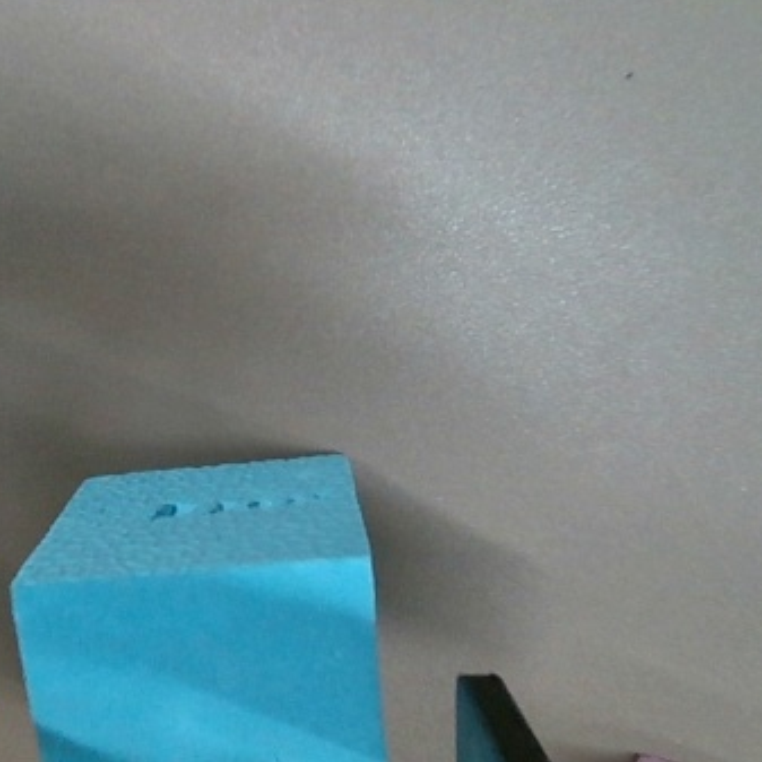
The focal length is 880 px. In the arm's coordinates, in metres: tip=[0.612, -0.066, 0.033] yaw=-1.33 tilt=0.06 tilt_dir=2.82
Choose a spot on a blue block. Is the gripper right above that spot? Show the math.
Blue block: pixel (195, 602)
Going straight down, the gripper lands at: (200, 688)
Offset right in the image ≈ 0.001 m
Offset up in the image ≈ 0.026 m
Image right, in the arm's axes = (cos(yaw), sin(yaw)) = (cos(-1.33), sin(-1.33)) = (0.238, -0.971)
Image up, in the arm's axes = (-sin(yaw), cos(yaw)) = (0.971, 0.238)
Move = offset right * image right + offset up * image up = 0.001 * (0.238, -0.971) + 0.026 * (0.971, 0.238) = (0.025, 0.005) m
New position = tip + move = (0.612, -0.066) + (0.025, 0.005) = (0.637, -0.061) m
Distance to move = sqrt(0.025^2 + 0.005^2) = 0.025 m
Lined up (within 0.02 m)? 0.025 >= 0.02, so no
